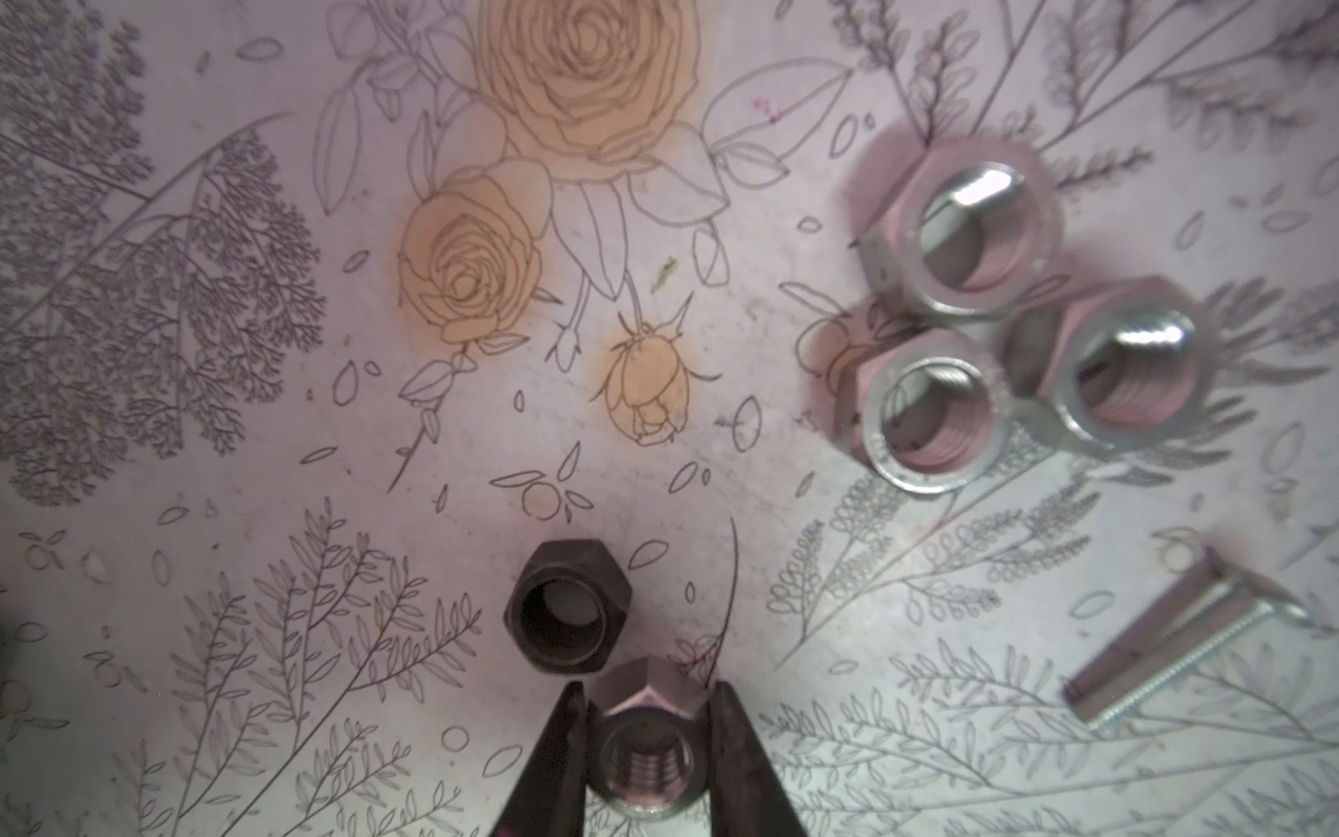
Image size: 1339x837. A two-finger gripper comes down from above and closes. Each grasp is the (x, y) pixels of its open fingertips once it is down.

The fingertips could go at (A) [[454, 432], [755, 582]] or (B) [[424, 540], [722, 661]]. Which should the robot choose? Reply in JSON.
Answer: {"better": "B", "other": "slips"}

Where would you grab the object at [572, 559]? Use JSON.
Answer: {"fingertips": [[470, 545], [676, 651]]}

